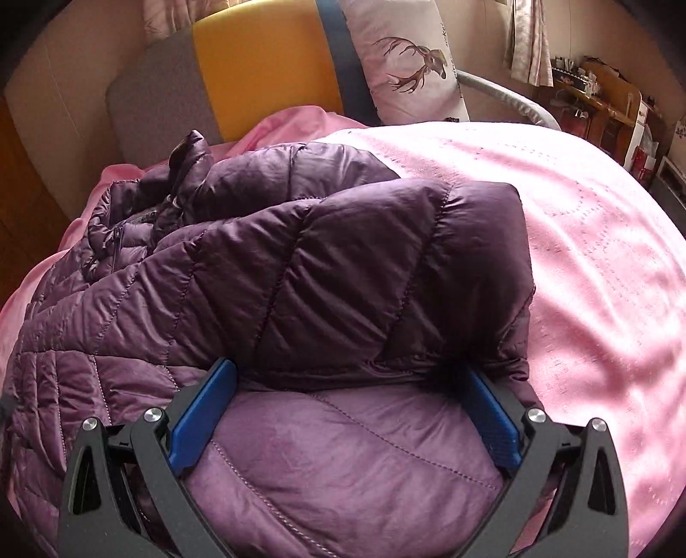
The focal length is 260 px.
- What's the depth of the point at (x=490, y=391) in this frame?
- 0.078 m
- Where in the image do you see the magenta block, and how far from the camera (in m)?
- No magenta block in this image
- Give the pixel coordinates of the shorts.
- Not visible
